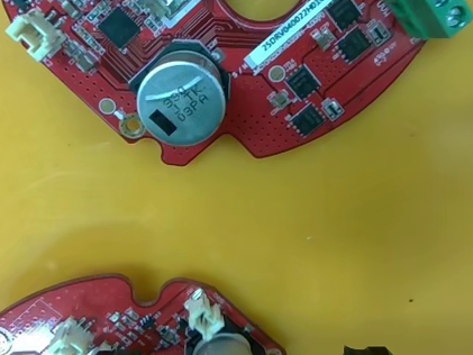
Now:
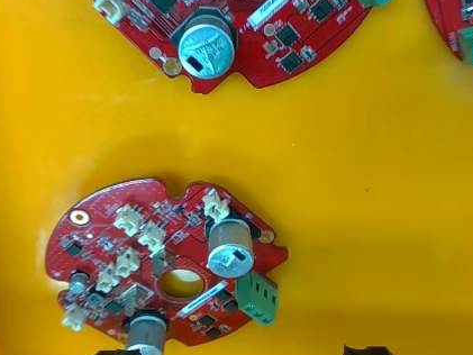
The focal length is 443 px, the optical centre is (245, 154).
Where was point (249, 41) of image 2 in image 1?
[248, 89]
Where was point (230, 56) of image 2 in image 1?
[219, 111]
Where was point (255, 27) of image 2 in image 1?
[256, 70]
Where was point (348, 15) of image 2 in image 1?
[391, 54]
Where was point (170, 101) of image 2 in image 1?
[131, 175]
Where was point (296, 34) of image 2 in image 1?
[315, 80]
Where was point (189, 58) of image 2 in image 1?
[154, 114]
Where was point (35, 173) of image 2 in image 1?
out of view
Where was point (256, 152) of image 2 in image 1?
[255, 247]
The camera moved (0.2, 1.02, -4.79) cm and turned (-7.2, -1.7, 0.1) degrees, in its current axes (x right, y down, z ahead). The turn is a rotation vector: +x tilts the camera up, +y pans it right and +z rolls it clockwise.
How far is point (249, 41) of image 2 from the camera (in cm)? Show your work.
In image 1: (248, 89)
Lens distortion: small
Without the rotation = (248, 89) rotated by (7.2, 1.7, -0.1) degrees = (261, 31)
Disparity in x = 261 − 249 = 12 px
Pixels from centre = 261 − 245 = 16 px
Depth = (focal length × move right − pixels from centre × move ahead) / disparity = (443 × 0.2 − 16 × (-4.79)) / 12 = (88.6 − (-76.64)) / 12 = 165.24 / 12 = 13.8 cm
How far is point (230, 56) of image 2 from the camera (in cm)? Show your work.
In image 1: (219, 111)
Lens distortion: small
Without the rotation = (219, 111) rotated by (7.2, 1.7, -0.1) degrees = (232, 54)
Disparity in x = 232 − 230 = 2 px, too small to triangulate
Depth ≈ 12.8 cm
